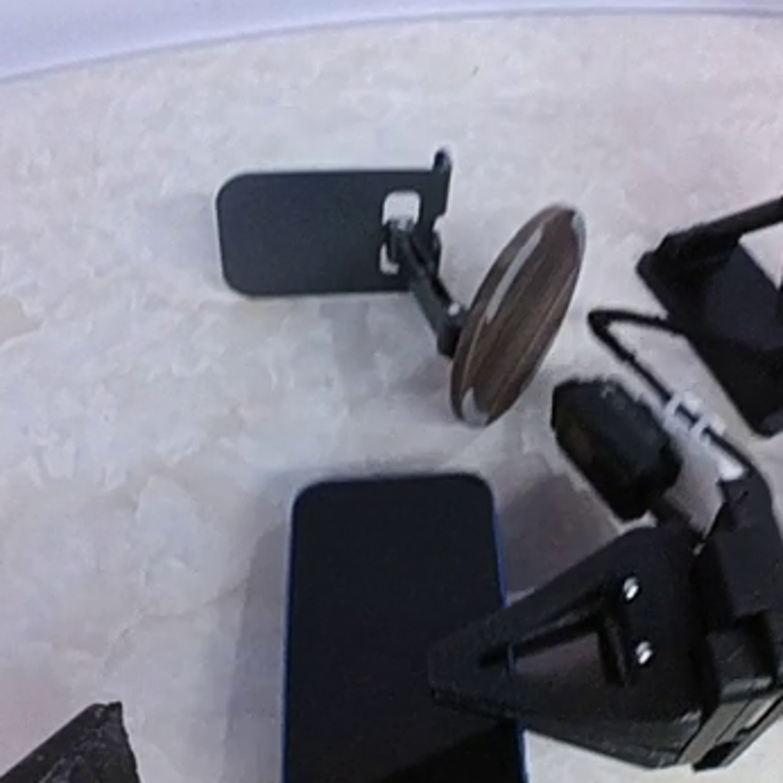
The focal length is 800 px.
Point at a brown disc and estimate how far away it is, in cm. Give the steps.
Pixel: (519, 308)
Edges: (464, 419), (569, 208)
Size in the image = √((569 - 464)² + (419 - 208)²) = 236 px
Real size ≈ 8.8 cm
Depth = focal length × real size / size in the image = 800 × 8.8 / 236 = 29.8 cm
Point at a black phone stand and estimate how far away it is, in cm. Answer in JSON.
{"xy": [711, 286], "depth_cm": 39.9}
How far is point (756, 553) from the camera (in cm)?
20.1
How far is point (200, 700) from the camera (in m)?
0.250
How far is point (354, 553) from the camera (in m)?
0.270
